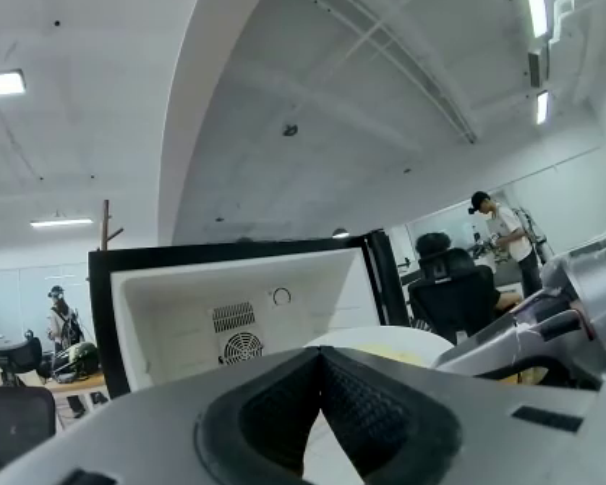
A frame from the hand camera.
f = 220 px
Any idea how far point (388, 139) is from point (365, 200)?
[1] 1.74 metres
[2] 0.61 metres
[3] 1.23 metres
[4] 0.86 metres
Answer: 1
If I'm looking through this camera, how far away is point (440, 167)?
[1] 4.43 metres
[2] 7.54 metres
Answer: 1
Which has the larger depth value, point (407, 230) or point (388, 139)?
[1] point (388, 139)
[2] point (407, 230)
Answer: 2
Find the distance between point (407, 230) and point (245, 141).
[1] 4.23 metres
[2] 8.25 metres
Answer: 1
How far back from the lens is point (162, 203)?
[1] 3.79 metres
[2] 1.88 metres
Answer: 2
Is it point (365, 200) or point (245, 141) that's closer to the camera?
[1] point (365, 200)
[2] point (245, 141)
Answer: 2
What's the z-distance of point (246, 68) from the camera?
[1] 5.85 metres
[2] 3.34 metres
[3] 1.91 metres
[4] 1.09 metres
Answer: 3
